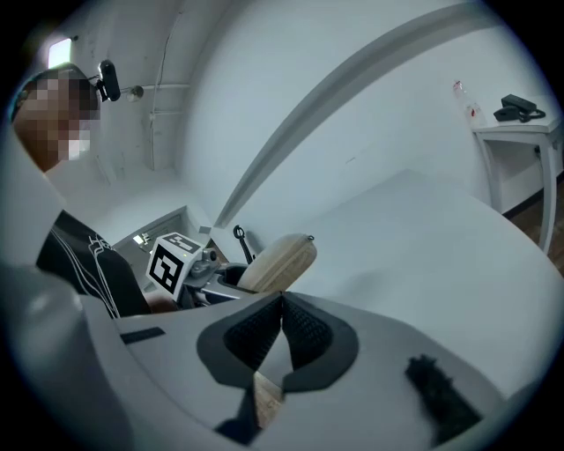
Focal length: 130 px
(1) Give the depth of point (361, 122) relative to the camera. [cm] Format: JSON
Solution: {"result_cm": 63.8}
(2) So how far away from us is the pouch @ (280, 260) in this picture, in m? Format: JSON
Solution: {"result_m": 0.168}
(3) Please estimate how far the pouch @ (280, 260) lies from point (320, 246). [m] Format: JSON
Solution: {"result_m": 0.424}
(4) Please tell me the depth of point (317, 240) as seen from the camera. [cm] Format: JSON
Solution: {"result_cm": 62.4}
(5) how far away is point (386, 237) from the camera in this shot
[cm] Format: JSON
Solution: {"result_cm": 30.8}
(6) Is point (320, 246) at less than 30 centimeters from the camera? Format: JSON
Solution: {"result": false}
